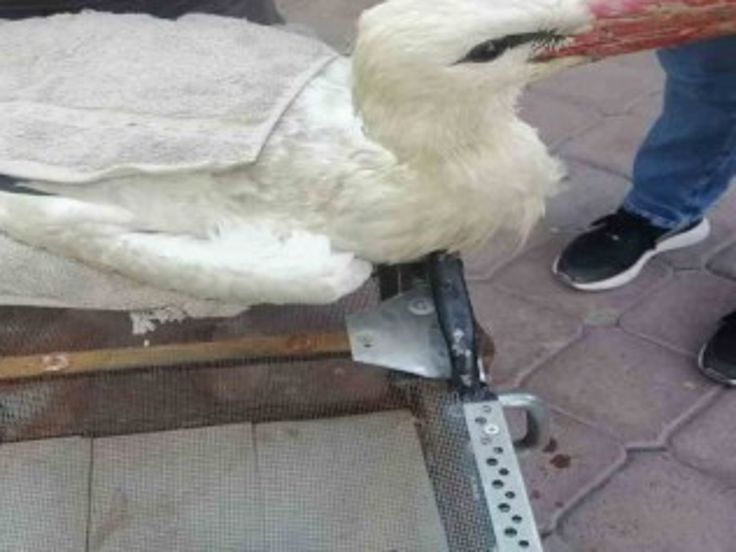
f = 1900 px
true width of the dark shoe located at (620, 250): 0.1m
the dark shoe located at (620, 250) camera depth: 2.4m
